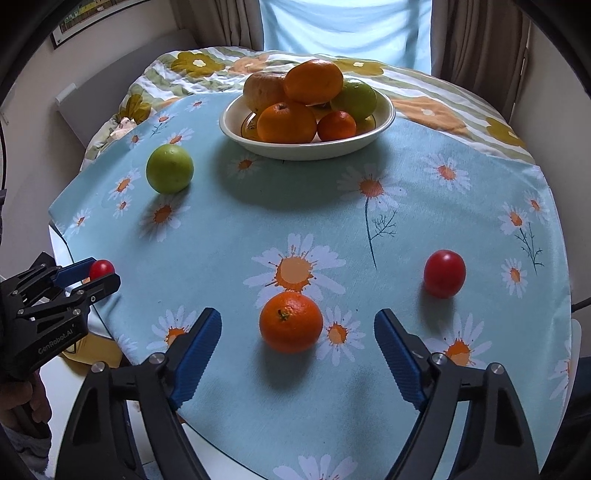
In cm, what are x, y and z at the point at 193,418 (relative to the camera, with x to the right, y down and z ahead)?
(-7.0, 11.3, 11.2)

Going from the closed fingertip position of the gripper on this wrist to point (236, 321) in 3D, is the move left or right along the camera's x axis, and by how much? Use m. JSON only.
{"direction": "left", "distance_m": 0.042}

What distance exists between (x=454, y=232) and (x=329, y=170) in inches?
5.00

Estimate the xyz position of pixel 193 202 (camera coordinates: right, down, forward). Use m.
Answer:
(-0.101, -0.050, 0.205)

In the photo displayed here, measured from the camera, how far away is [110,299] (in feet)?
0.532

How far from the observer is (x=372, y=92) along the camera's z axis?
19.4cm

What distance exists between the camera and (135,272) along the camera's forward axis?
174 millimetres

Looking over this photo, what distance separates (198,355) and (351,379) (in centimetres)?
9.2

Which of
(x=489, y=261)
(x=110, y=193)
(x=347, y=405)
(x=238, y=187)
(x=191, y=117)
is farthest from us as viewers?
(x=191, y=117)

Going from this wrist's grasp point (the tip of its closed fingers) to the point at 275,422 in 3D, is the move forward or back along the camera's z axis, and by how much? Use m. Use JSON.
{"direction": "back", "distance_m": 0.019}

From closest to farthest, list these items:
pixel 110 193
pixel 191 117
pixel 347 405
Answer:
pixel 347 405 < pixel 110 193 < pixel 191 117

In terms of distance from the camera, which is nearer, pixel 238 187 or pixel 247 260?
pixel 247 260

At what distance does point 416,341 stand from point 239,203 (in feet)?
0.570

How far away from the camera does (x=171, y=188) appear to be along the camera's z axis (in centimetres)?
19.5

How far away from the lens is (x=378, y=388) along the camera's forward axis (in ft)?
0.377

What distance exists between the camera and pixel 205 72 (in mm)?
842

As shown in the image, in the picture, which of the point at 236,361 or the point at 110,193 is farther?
the point at 110,193

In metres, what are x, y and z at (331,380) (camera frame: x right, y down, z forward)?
(0.022, 0.078, 0.122)

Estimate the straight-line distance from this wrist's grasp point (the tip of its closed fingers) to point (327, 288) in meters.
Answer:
0.032

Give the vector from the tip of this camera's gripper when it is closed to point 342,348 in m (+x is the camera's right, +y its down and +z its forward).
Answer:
(0.028, 0.023, 0.002)

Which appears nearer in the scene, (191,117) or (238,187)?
(238,187)

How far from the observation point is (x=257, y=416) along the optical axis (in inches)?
4.47

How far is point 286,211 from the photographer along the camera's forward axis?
18.5cm

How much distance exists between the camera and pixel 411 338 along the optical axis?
0.077 metres

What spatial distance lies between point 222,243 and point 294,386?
0.395ft

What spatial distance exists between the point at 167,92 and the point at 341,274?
119.8 cm

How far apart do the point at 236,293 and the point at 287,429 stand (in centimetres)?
9.9
